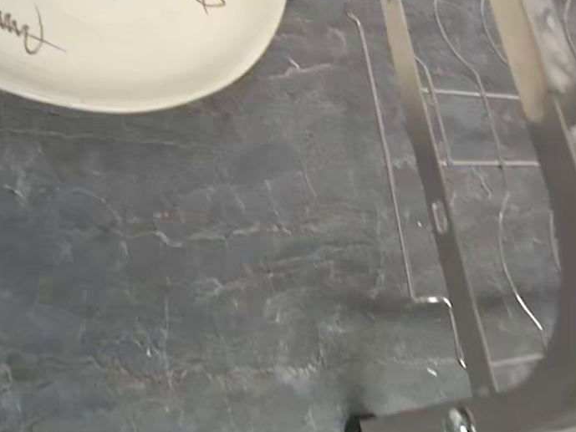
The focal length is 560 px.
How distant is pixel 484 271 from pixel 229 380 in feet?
0.510

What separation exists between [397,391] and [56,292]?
0.512 feet

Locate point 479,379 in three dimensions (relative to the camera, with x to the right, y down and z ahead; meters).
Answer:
(0.064, 0.050, 0.188)

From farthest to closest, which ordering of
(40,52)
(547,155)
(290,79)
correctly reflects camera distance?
1. (290,79)
2. (40,52)
3. (547,155)

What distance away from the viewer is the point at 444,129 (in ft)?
1.071

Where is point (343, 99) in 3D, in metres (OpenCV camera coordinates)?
(0.032, -0.061, 0.310)

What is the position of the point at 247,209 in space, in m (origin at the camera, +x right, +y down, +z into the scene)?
(-0.018, -0.004, 0.267)

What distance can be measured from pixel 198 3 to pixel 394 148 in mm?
128

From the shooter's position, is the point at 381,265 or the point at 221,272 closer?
the point at 221,272

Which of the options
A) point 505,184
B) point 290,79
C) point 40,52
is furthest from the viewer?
point 505,184

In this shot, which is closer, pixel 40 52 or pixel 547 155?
pixel 547 155

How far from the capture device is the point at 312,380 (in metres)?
0.254

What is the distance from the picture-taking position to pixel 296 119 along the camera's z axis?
0.293 m

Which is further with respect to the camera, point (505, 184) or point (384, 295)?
point (505, 184)

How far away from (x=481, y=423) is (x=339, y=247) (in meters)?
0.120

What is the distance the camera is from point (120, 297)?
0.234 metres

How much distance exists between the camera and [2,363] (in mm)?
212

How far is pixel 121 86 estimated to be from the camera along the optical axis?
243 millimetres

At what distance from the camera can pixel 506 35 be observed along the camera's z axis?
0.152m

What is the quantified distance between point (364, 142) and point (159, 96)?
117 mm

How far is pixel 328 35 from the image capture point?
1.050 ft

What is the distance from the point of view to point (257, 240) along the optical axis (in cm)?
26.4
